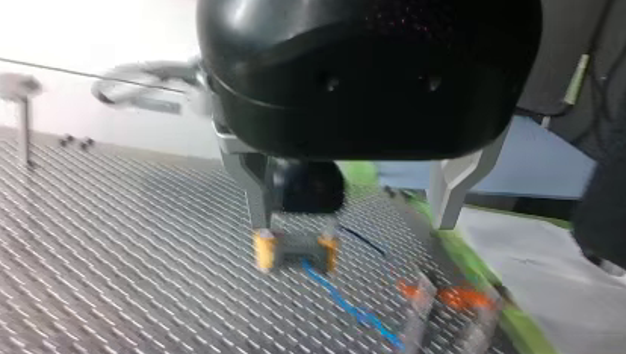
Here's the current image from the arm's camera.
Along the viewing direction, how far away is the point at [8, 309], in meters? Roughly 0.341 meters from the viewpoint.
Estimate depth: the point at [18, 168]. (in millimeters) Looks like 586 millimeters.
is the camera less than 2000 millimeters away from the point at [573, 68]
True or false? True
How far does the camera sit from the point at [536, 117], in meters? Approximately 1.318 meters.
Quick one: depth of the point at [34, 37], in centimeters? It's about 111.0 centimeters away.
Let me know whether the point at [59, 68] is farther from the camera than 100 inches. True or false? False
